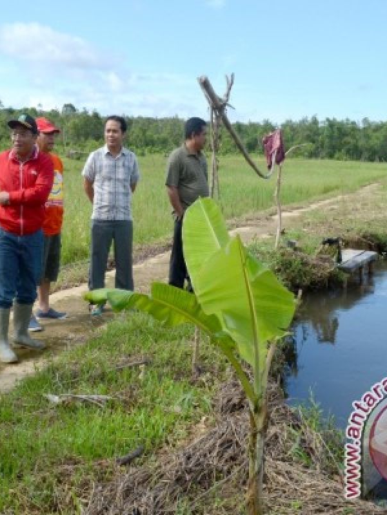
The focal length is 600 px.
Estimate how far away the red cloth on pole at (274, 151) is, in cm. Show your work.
Endpoints: (272, 131), (277, 165)
Physical span ≈ 28.6 cm
Span in pixels = √((277 − 272)² + (165 − 131)²) = 34 px
Depth = focal length × physical span / span in pixels = 600 × 28.6 / 34 = 504.7 cm
